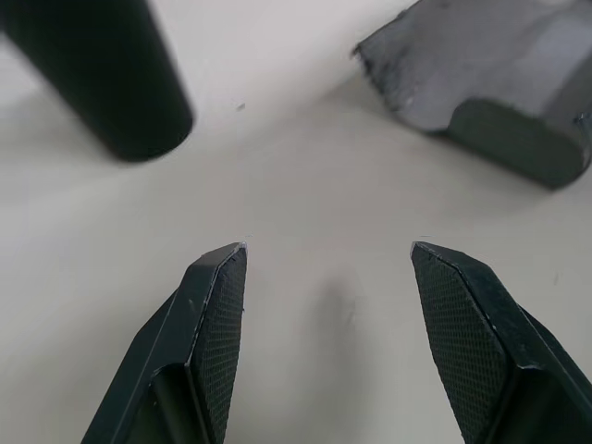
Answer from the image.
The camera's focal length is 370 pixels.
Who's farther from the camera here, the surface at (362, 401) or the surface at (161, 322)? The surface at (362, 401).
is the camera less than 4 centimetres away from the surface at (226, 417) No.
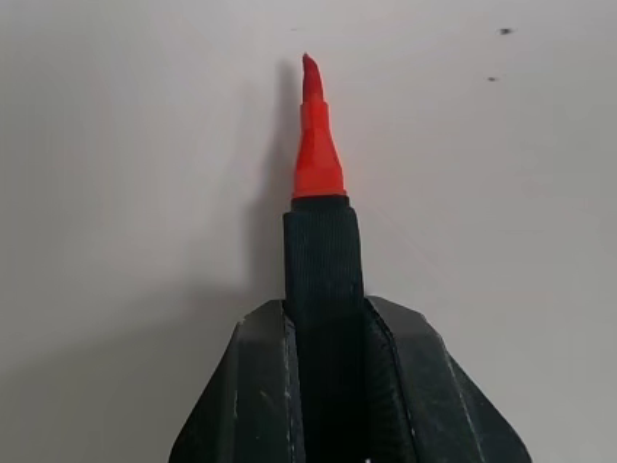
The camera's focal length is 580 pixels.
Who's farther from the camera here, the surface at (296, 438) or the surface at (61, 344)? The surface at (61, 344).
is the camera less than 19 centimetres away from the surface at (201, 79) Yes.
